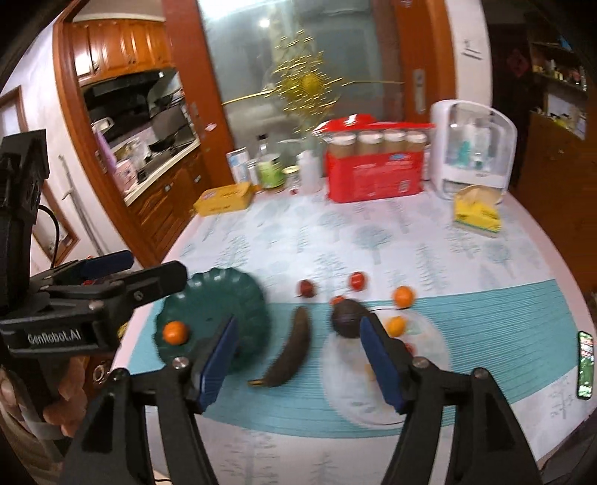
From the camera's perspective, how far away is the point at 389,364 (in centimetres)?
7.8

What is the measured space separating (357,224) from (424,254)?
0.571 feet

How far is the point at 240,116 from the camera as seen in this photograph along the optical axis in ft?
2.182

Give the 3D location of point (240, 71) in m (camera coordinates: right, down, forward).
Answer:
(-0.185, -0.551, 0.563)

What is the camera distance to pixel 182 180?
64.09 inches

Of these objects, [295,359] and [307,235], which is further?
[307,235]

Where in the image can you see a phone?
(585, 364)

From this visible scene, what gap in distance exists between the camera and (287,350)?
11.72 inches

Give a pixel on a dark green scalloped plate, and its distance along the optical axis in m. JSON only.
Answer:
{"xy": [243, 294], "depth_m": 0.413}

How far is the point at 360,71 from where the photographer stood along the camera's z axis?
545 millimetres

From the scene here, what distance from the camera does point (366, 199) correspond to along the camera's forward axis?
600 mm

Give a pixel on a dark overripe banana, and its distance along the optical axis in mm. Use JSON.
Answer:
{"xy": [289, 354], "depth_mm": 293}

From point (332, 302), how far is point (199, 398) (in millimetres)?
318

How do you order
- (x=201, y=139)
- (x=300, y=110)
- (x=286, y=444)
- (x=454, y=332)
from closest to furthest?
(x=286, y=444), (x=454, y=332), (x=300, y=110), (x=201, y=139)

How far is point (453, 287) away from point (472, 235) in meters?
0.189

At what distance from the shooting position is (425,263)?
407 mm

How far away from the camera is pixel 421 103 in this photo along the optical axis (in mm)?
553

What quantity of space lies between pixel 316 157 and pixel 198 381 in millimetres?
655

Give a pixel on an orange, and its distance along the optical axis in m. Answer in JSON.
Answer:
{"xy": [175, 332], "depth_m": 0.336}

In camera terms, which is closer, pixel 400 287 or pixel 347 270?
pixel 400 287

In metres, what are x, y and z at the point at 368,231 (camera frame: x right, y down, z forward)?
(0.159, -0.027, 0.509)
